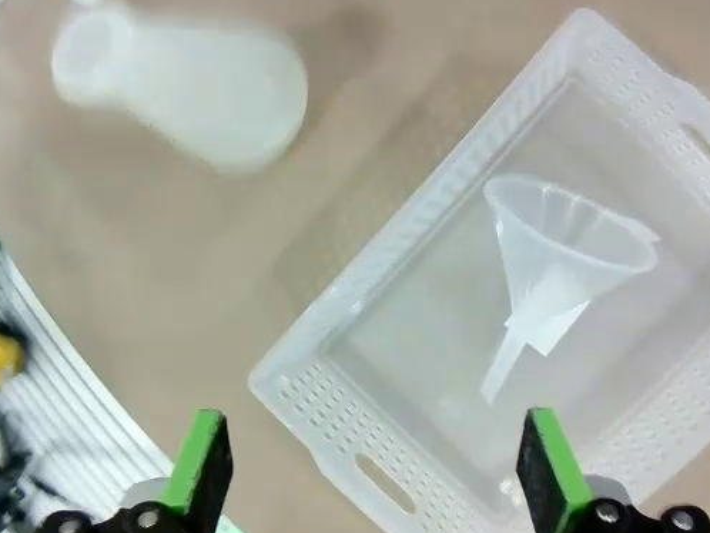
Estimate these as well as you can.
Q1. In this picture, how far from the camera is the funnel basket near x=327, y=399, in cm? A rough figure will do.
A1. Depth: 33 centimeters.

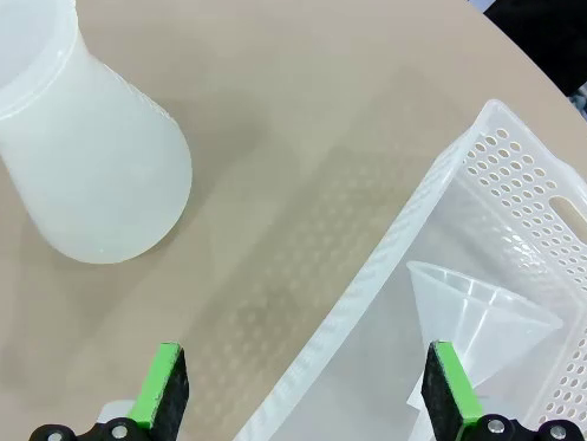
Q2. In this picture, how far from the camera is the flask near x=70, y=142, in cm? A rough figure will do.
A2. Depth: 13 centimeters.

